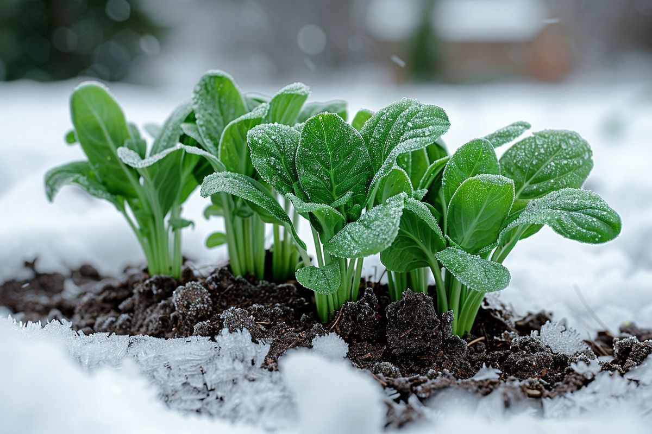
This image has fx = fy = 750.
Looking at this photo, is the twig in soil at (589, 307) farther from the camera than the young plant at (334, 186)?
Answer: yes
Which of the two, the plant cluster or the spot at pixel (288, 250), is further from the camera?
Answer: the spot at pixel (288, 250)
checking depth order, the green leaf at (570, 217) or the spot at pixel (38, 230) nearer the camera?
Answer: the green leaf at (570, 217)
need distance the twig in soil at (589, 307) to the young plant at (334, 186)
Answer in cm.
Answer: approx. 24.3 cm
